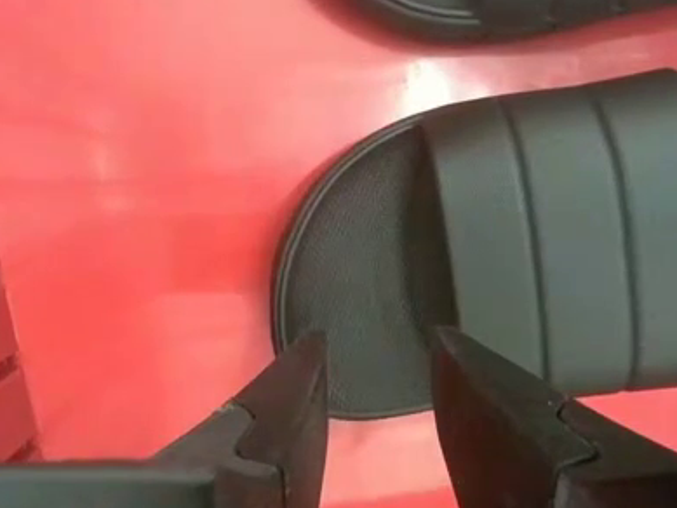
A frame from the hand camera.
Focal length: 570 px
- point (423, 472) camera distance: 227 mm
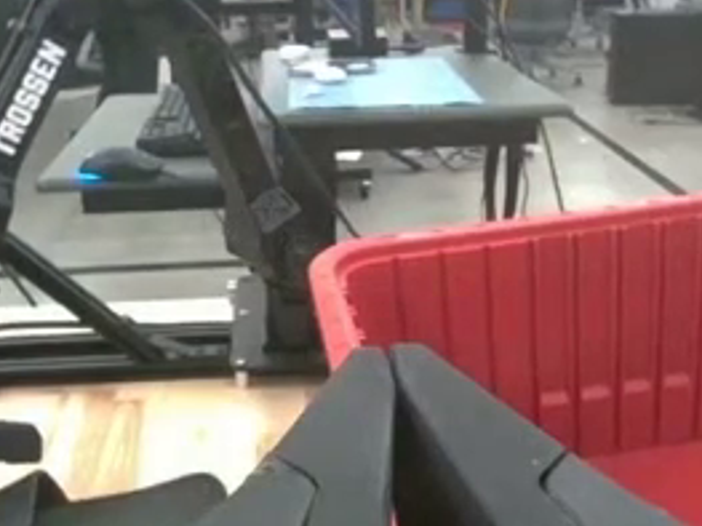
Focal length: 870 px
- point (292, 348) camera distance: 844 mm
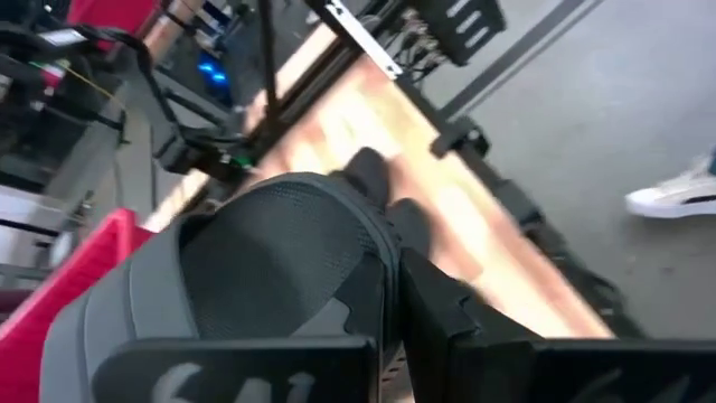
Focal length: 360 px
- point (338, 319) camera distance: 64 mm
